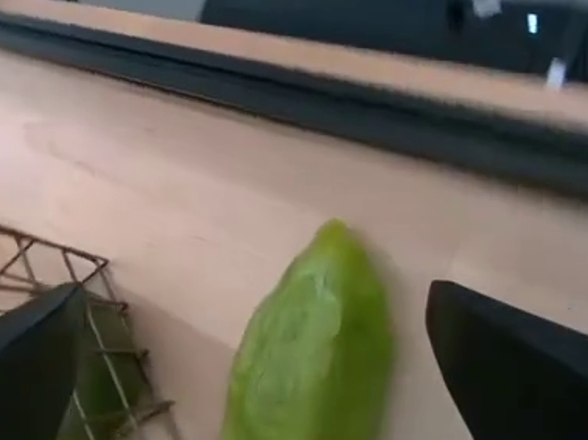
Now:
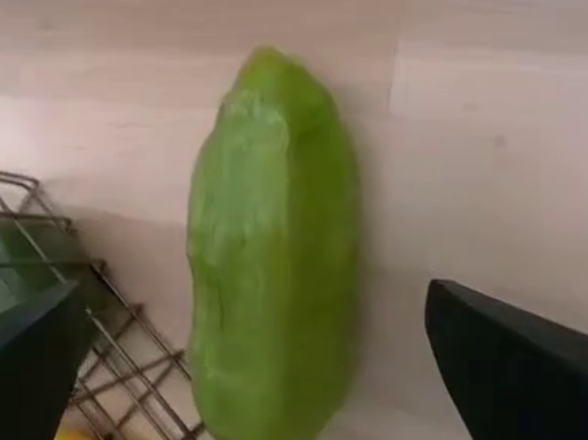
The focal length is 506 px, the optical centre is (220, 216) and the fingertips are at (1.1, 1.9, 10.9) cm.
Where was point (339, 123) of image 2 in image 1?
[386, 321]
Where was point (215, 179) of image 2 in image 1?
[269, 333]
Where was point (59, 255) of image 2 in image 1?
[113, 344]
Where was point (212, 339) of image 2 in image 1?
out of view
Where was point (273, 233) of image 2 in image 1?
[307, 403]
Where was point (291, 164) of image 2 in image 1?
[337, 348]
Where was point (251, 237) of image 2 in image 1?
[288, 399]
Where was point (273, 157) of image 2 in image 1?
[322, 337]
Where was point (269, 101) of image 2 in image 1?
[331, 282]
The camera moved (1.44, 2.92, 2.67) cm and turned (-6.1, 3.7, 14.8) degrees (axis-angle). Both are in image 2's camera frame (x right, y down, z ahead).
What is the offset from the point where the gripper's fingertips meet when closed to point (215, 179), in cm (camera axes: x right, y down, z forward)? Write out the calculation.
In image 1: (269, 333)
Lens distortion: small
Corrected for the turn = (269, 333) rotated by (6.1, -3.7, -14.8) degrees = (257, 266)
Shift in y = 266 - 179 = 87 px
Pixels from centre = 266 - 216 = 50 px
Depth = (focal length × move down - pixels from centre × move ahead) / shift = (506 × 2.92 - 50 × 2.67) / 87 = (1477.52 - 133.5) / 87 = 1344.02 / 87 = 15.4 cm
Right of the camera = (x - centre x) × depth / focal length = (215 - 220) × 15.4 / 506 = -0.2 cm
Down from the camera = (y - centre y) × depth / focal length = (179 - 216) × 15.4 / 506 = -1.1 cm
Offset = (right, down, depth) - fingertips = (-0.2, -1.1, 15.4) - (1.1, 1.9, 10.9) = (-1.3, -3.0, 4.5) cm
Is that point where the fingertips would close? no
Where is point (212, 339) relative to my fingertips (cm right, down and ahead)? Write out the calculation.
In image 1: out of view, so can't triangulate
Estimated depth ≈ 15.0 cm
Right of the camera = (x - centre x) × depth / focal length = (212 - 220) × 15.0 / 506 = -0.2 cm
Down from the camera = (y - centre y) × depth / focal length = (339 - 216) × 15.0 / 506 = 3.6 cm
Offset = (right, down, depth) - fingertips = (-0.2, 3.6, 15.0) - (1.1, 1.9, 10.9) = (-1.3, 1.7, 4.1) cm
Is that point where the fingertips would close? no
